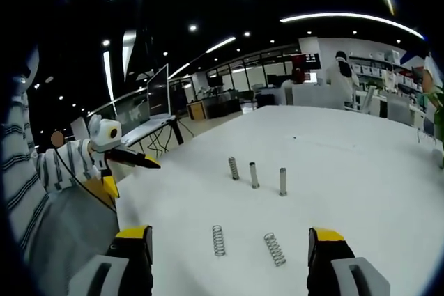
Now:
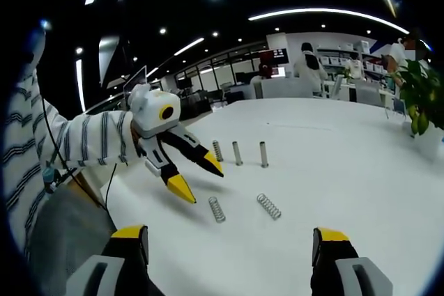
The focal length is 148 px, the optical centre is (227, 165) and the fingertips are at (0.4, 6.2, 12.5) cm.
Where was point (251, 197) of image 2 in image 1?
[259, 232]
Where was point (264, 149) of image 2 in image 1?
[284, 176]
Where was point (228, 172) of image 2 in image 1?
[241, 196]
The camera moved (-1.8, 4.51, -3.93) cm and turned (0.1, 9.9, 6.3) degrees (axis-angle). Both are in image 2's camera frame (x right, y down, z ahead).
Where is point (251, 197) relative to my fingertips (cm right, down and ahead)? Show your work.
Same point in image 1: (259, 232)
Lens distortion: too large to triangulate
Depth ~ 25.8 cm
Right of the camera = (x - centre x) * depth / focal length = (251 - 227) * 25.8 / 148 = 4.2 cm
Down from the camera = (y - centre y) * depth / focal length = (197 - 165) * 25.8 / 148 = 5.6 cm
Offset = (right, down, depth) - fingertips = (4.2, 5.6, 25.8) - (0.4, 6.2, 12.5) = (3.8, -0.6, 13.3) cm
Would the fingertips close on that exact spot? no
